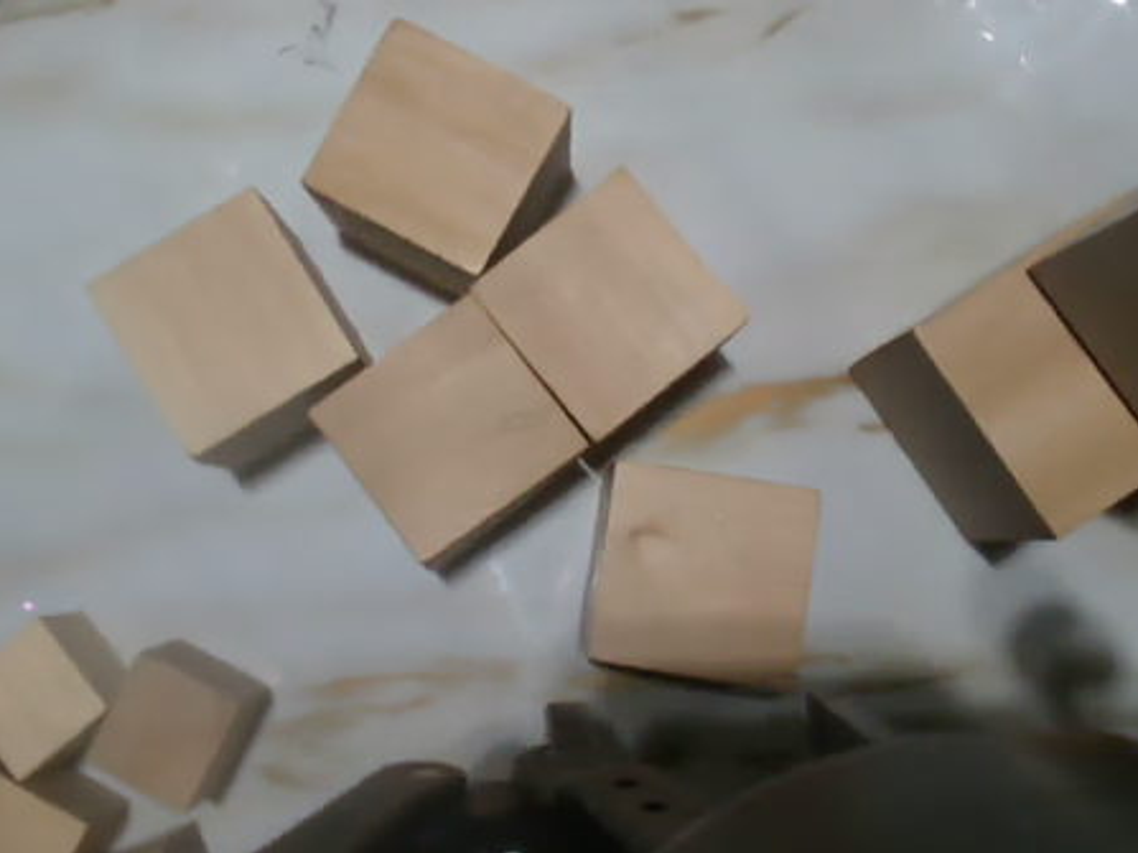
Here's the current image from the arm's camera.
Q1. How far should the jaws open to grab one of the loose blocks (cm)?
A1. 4.8 centimeters

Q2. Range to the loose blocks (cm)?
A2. 27.8 centimeters

